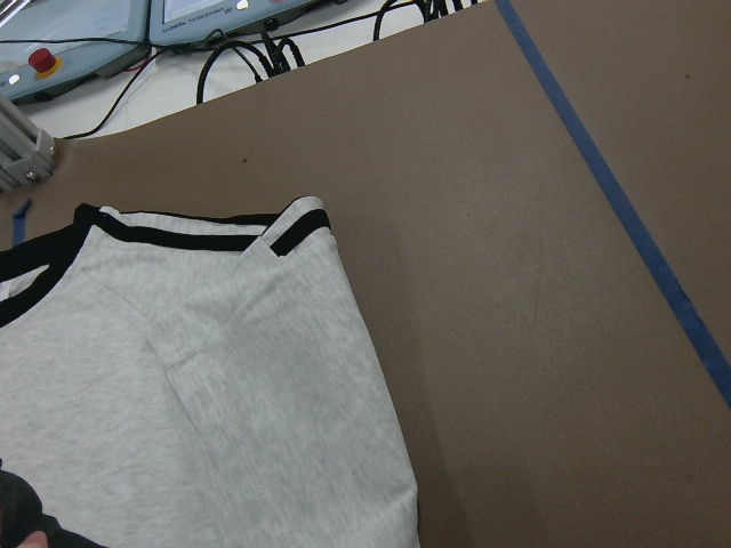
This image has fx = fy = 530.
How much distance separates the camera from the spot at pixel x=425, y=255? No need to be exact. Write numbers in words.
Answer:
Thirty-one centimetres.
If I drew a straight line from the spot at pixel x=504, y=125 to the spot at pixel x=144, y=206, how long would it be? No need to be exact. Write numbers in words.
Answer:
Twenty-six centimetres.
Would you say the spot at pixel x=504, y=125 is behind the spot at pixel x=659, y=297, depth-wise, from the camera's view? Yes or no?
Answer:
Yes.
